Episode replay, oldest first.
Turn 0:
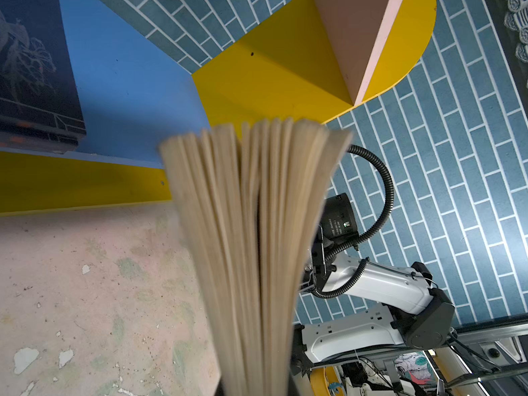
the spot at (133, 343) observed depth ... 298 mm
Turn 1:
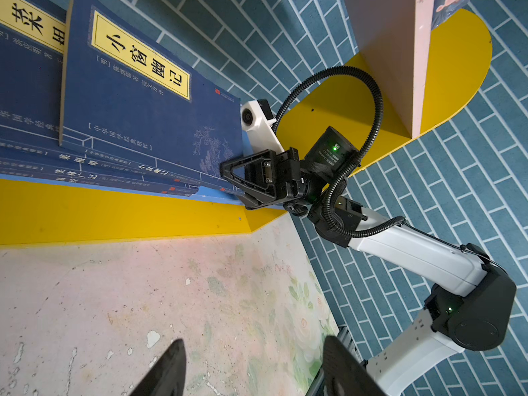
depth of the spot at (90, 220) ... 297 mm
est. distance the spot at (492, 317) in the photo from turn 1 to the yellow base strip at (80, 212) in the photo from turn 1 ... 567 mm
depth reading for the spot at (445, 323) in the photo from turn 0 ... 365 mm
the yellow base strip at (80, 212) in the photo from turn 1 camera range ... 292 mm
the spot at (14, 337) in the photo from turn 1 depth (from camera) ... 201 mm
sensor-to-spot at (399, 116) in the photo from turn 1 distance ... 420 mm
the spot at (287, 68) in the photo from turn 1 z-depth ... 671 mm
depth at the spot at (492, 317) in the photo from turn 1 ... 303 mm
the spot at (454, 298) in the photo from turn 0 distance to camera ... 709 mm
